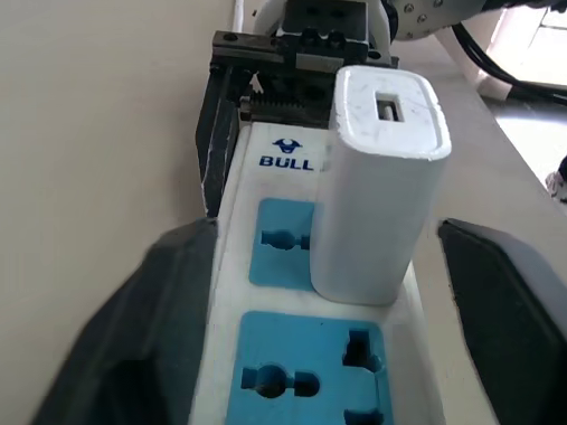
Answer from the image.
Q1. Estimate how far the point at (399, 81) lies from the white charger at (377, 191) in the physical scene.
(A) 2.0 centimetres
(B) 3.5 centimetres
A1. B

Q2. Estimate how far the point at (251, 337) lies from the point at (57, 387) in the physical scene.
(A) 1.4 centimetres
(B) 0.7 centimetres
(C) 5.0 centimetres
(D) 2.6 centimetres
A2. C

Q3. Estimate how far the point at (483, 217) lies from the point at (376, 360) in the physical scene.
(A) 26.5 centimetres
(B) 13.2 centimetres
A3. B

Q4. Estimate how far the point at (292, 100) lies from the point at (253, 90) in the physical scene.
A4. 2.2 centimetres

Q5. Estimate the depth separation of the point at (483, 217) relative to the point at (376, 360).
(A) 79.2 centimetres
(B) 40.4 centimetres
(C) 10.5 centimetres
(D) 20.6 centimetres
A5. C

